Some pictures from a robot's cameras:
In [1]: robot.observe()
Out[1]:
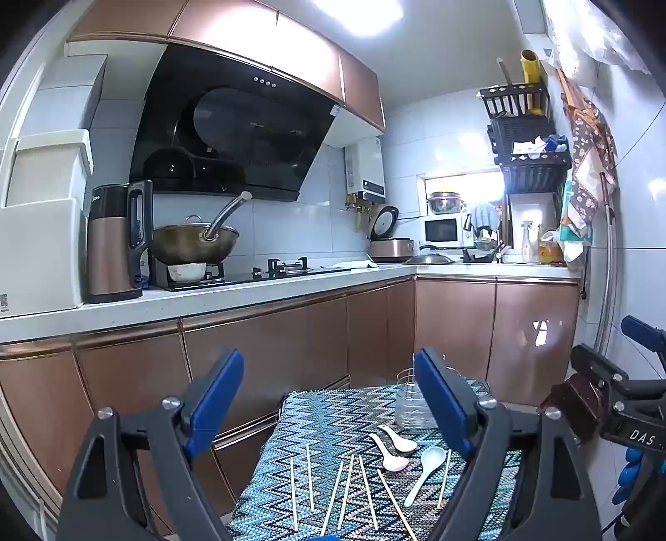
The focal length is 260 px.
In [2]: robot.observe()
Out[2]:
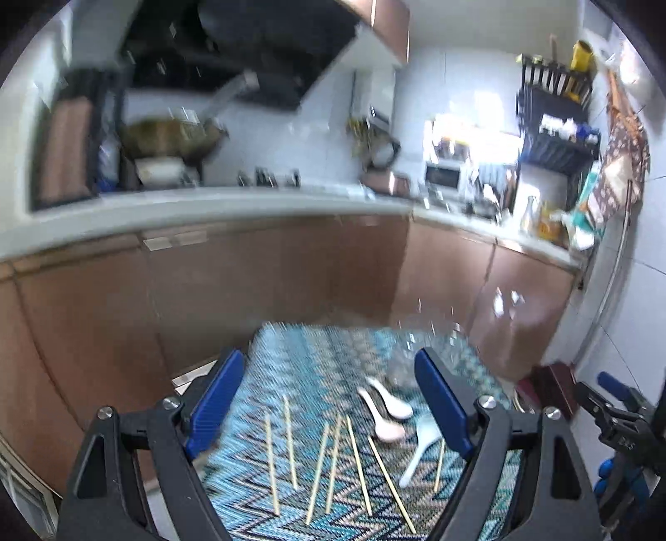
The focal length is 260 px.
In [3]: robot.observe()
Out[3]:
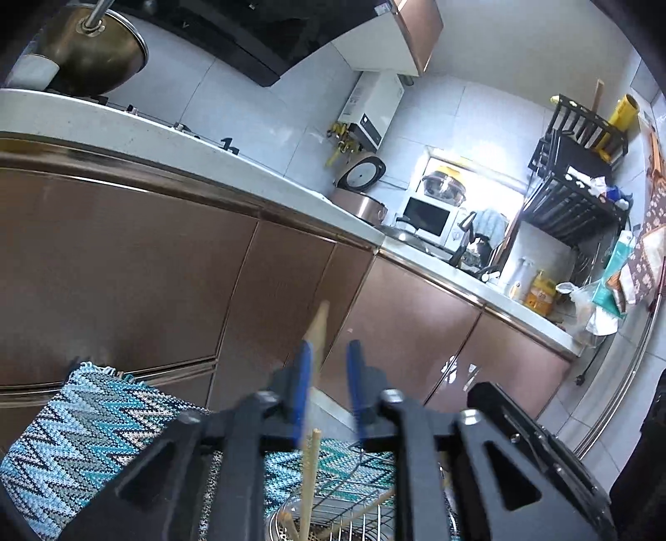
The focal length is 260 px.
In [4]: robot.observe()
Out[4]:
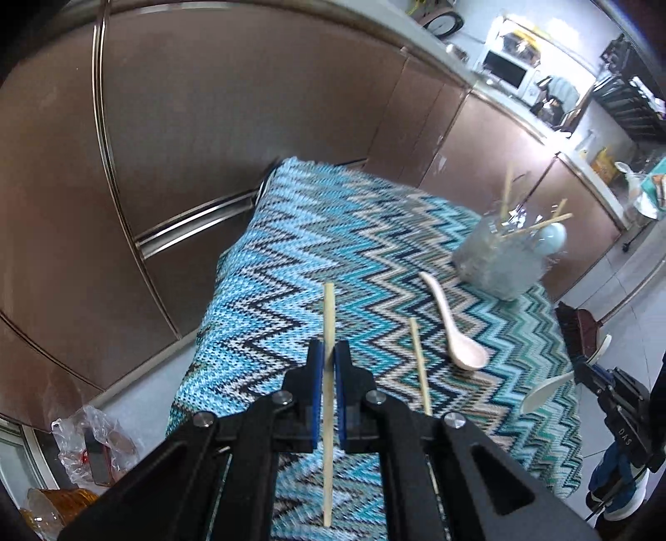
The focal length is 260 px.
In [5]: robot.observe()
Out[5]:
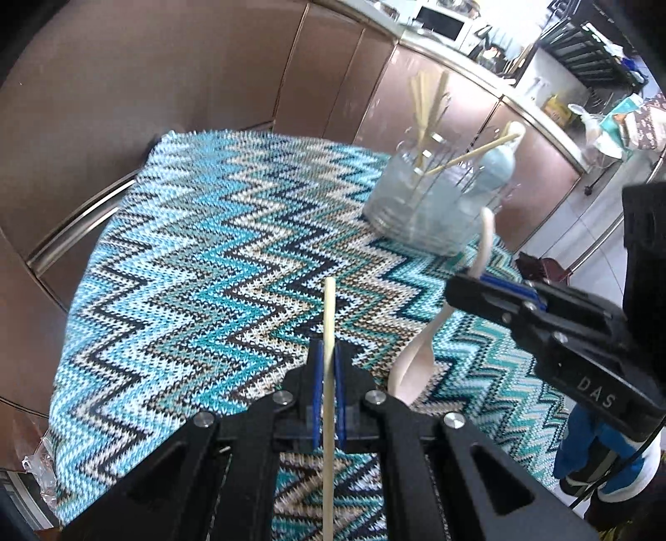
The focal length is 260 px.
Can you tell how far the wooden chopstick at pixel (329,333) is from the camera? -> Roughly 12 cm
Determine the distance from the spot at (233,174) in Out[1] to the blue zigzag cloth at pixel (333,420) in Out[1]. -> Roughly 105 cm
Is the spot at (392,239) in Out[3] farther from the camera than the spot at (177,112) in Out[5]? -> Yes
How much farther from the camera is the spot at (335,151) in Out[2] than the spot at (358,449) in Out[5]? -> 139 cm
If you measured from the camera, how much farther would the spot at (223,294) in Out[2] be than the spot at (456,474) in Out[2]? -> Roughly 23 cm
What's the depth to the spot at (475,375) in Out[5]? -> Roughly 22 cm
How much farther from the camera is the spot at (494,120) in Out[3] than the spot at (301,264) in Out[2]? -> 46 cm
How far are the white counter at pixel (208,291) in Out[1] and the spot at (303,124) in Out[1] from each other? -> Roughly 91 cm
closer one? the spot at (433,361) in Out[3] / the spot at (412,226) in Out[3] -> The spot at (433,361) in Out[3]
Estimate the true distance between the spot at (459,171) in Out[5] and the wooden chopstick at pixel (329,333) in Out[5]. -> Roughly 20 cm
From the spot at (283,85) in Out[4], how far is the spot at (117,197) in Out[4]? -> Roughly 27 cm
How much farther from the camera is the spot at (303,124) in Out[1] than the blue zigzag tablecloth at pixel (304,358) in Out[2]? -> 47 cm
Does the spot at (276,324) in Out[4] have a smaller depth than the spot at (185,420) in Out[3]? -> No
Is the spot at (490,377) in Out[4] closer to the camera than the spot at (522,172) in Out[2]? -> Yes
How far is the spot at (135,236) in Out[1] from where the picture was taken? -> Roughly 44 cm
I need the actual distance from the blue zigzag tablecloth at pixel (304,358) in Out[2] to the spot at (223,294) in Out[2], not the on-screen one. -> Roughly 23 cm
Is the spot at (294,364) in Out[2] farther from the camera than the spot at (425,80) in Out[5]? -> Yes
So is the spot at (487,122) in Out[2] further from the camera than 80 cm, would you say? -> Yes
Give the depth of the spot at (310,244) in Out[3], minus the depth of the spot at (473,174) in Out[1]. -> -98 cm
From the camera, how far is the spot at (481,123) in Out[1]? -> Roughly 140 cm
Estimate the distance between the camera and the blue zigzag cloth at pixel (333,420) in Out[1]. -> Roughly 58 cm
